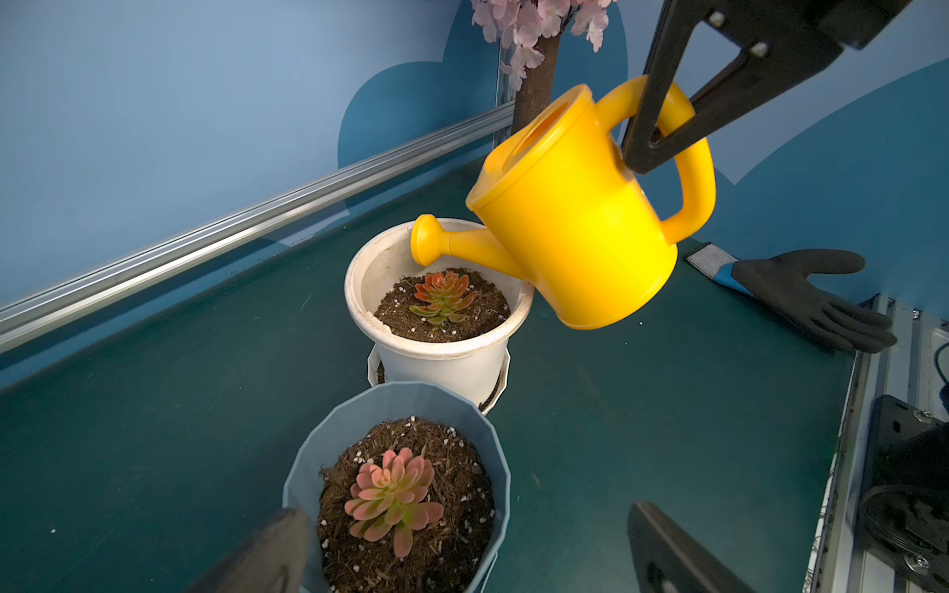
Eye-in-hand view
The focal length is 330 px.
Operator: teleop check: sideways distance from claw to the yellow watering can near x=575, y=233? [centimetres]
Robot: 6.2 centimetres to the right.
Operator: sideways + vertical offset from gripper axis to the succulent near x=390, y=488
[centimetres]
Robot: 5.2 centimetres to the left; 10.7 centimetres down.
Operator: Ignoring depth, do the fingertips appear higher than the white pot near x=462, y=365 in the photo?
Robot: No.
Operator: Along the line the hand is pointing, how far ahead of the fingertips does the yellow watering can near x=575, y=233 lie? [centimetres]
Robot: 13.2 centimetres.
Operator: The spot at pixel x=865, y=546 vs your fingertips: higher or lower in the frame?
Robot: Lower.
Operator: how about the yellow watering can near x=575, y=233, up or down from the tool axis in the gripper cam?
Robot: Up.
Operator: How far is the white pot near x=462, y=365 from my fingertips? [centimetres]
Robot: 17.3 centimetres.
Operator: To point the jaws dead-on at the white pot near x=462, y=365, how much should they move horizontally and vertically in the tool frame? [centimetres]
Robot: 0.5 centimetres to the left; 6.5 centimetres down.
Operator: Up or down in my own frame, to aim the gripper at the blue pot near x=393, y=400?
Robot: Down.
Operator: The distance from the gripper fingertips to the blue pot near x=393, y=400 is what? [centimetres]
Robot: 16.9 centimetres.
